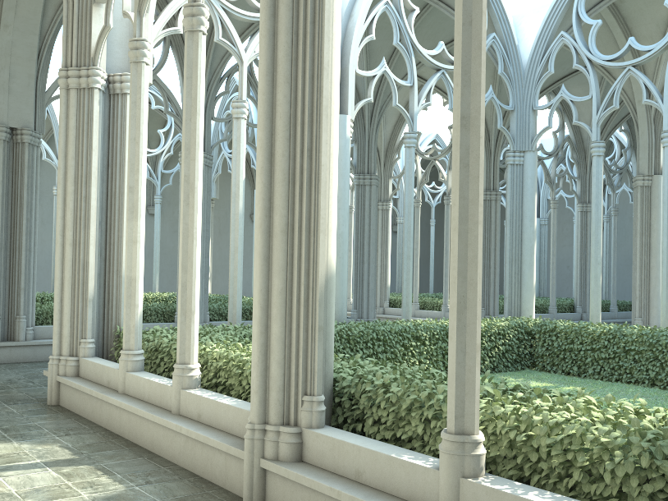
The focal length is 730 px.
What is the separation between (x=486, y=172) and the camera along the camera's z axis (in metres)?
20.5

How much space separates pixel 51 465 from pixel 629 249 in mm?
28966

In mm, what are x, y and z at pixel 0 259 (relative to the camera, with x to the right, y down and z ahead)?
(-5712, 162, 12369)

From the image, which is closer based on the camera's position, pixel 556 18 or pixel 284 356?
pixel 284 356

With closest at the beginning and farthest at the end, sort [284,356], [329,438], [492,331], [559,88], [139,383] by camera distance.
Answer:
[329,438] < [284,356] < [139,383] < [492,331] < [559,88]

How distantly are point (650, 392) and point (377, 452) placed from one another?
730 cm

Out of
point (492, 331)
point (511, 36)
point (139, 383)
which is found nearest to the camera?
point (139, 383)

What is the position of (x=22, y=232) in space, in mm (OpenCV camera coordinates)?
(-5419, -307, 12582)

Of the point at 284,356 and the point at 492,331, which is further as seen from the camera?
the point at 492,331

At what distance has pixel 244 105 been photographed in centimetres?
1028

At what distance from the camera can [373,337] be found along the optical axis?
1037 centimetres

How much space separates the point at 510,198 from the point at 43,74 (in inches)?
352

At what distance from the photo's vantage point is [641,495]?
3497 millimetres

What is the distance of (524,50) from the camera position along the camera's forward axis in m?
14.7

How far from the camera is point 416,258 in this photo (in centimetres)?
2287

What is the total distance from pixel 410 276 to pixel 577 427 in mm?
8417

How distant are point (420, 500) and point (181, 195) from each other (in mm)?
3672

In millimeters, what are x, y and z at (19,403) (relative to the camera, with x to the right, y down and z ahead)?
(-3793, 1845, 8686)

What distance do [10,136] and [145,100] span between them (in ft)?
20.1

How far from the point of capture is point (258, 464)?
5.02m

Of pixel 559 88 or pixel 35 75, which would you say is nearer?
pixel 35 75

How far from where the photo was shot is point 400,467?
4.19 meters

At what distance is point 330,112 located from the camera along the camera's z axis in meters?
5.19
